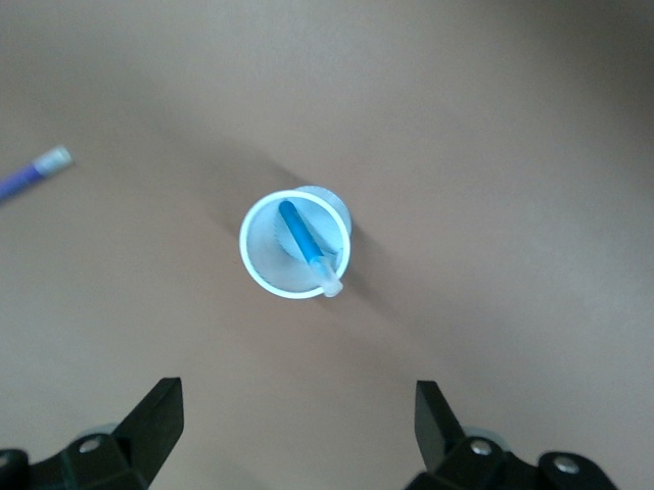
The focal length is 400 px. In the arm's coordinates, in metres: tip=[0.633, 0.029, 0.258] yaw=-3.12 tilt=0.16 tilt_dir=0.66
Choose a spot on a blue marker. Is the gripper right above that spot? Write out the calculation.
Blue marker: pixel (55, 160)
Spot straight below the gripper: (337, 283)
Error right in the picture ≈ -0.314 m
Error up in the picture ≈ 0.099 m
Picture right, in the arm's axes = (cos(yaw), sin(yaw)) = (cos(-3.12), sin(-3.12)) = (-1.000, -0.022)
Picture up, in the arm's axes = (-sin(yaw), cos(yaw)) = (0.022, -1.000)
Move = error right × picture right + error up × picture up = -0.314 × (-1.000, -0.022) + 0.099 × (0.022, -1.000) = (0.316, -0.092) m
Target = tip + move = (0.633, 0.029) + (0.316, -0.092) = (0.949, -0.063) m
Distance to move = √(0.316² + (-0.092)²) = 0.329 m
Lined up (within 0.02 m)? 0.329 ≥ 0.02, so no
